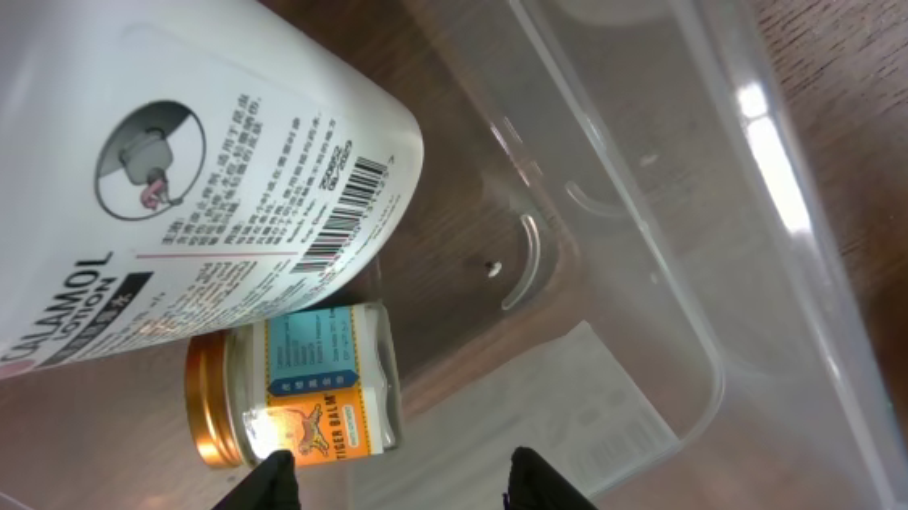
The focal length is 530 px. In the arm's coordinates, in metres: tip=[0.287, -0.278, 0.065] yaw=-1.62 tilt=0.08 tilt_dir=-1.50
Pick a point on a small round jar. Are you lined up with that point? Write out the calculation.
Small round jar: at (300, 402)
Where the gripper would land: (391, 351)
Gap right in the image ≈ -0.022 m
Gap up in the image ≈ -0.007 m
Image right, in the arm's axes = (cos(yaw), sin(yaw)) = (cos(-1.62), sin(-1.62)) = (-0.049, -0.999)
Image up, in the arm's axes = (-sin(yaw), cos(yaw)) = (0.999, -0.049)
Move = gap right × image right + gap up × image up = -0.022 × (-0.049, -0.999) + (-0.007) × (0.999, -0.049) = (-0.006, 0.022) m
Target = tip + move = (0.287, -0.278) + (-0.006, 0.022) = (0.281, -0.256) m
Distance to move = √((-0.006)² + 0.022²) = 0.023 m
Lined up (within 0.02 m)? 0.023 ≥ 0.02, so no
